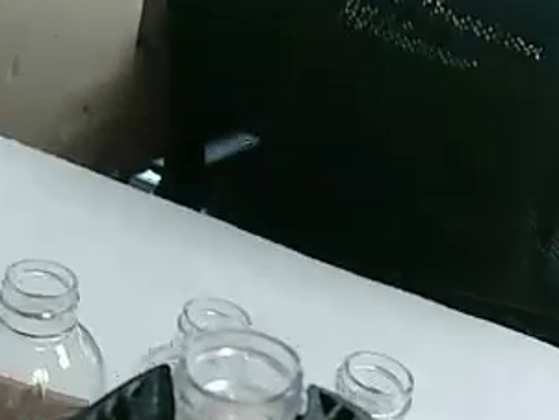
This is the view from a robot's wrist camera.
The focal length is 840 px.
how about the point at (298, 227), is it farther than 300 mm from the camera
yes

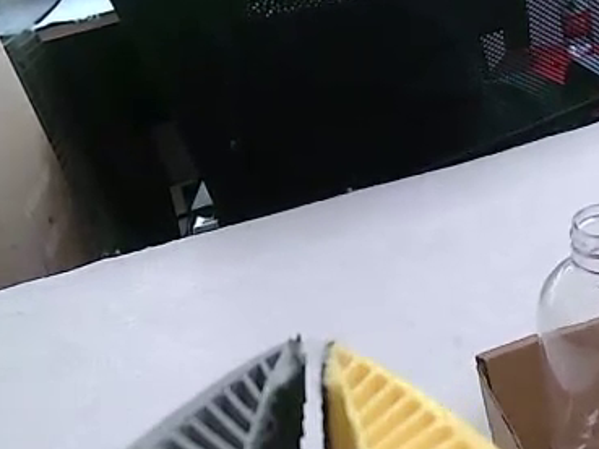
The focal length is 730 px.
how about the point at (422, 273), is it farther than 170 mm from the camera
yes

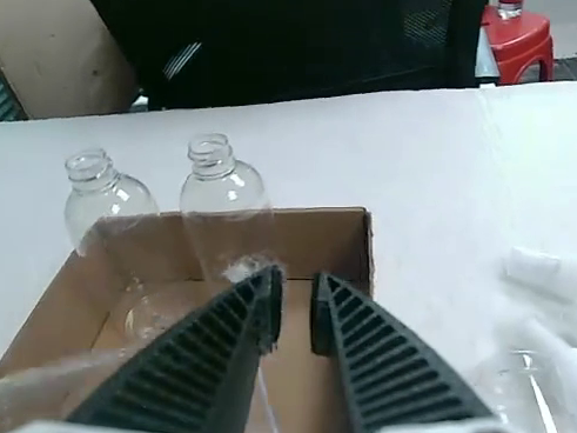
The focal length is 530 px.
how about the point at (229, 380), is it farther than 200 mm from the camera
no

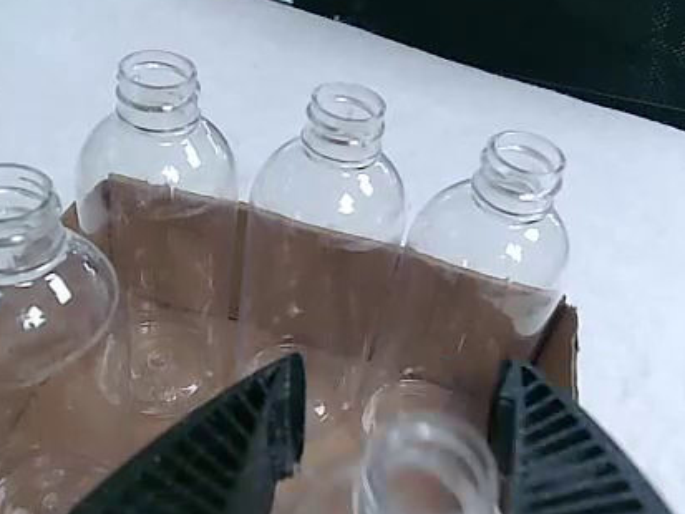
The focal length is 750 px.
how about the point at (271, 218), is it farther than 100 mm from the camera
yes

